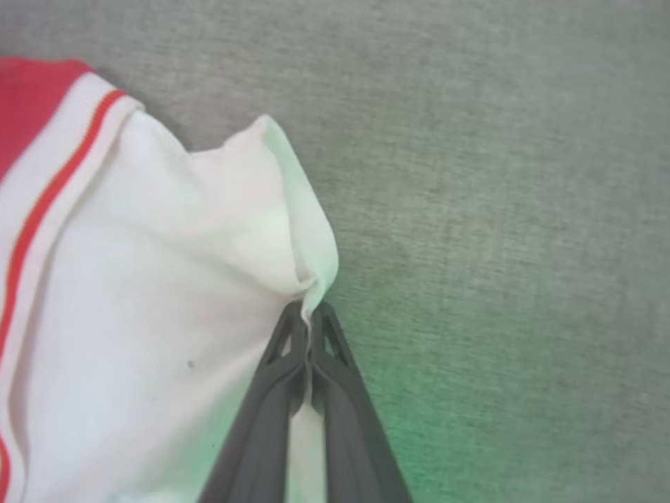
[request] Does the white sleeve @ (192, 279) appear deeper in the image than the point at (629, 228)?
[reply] no
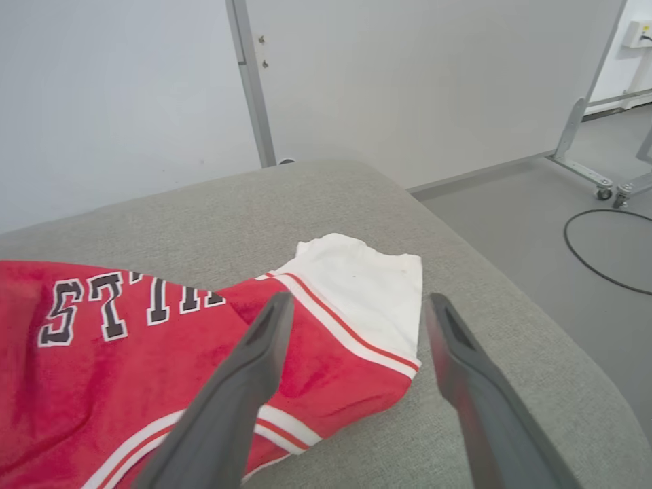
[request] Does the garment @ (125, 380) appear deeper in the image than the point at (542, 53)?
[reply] no
